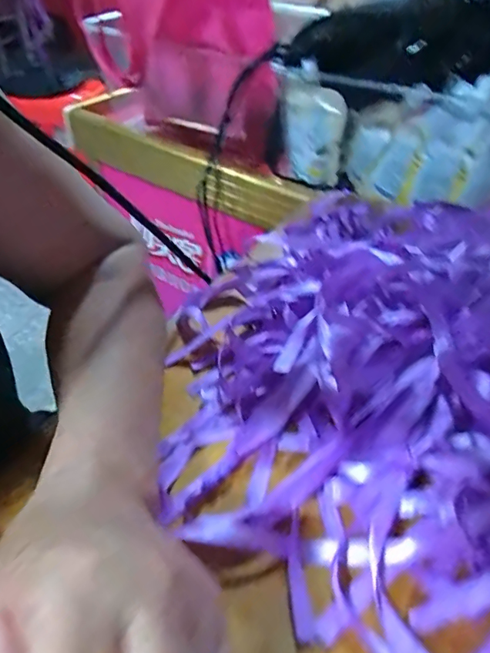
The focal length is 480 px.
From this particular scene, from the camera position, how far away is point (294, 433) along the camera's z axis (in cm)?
28.1

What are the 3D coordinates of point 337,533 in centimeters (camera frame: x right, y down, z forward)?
(4.6, 10.2, 23.5)

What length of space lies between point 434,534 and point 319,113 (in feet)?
1.530

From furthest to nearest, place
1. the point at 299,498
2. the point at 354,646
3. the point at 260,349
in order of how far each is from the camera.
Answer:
1. the point at 260,349
2. the point at 299,498
3. the point at 354,646

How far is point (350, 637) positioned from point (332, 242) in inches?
11.11

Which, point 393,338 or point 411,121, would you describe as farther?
point 411,121

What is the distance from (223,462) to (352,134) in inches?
17.59

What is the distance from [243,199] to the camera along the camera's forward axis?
630 millimetres

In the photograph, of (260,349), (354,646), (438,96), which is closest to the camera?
(354,646)

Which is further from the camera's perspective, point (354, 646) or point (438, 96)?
point (438, 96)

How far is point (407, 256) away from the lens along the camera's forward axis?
1.075 feet

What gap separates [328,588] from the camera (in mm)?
217

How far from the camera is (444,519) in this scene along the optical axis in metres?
0.224

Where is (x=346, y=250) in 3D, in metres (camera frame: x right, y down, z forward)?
(0.080, -0.060, 0.377)

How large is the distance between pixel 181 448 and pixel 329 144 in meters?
0.423

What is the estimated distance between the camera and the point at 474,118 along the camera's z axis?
1.543 ft

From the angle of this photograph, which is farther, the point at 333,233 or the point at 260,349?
the point at 333,233

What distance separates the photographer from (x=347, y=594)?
215 mm

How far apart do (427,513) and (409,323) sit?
11.4 cm

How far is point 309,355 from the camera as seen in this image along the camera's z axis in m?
0.287

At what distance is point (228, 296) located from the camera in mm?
389

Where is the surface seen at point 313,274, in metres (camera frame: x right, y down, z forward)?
(0.052, -0.039, 0.364)

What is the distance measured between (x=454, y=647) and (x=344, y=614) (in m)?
0.046
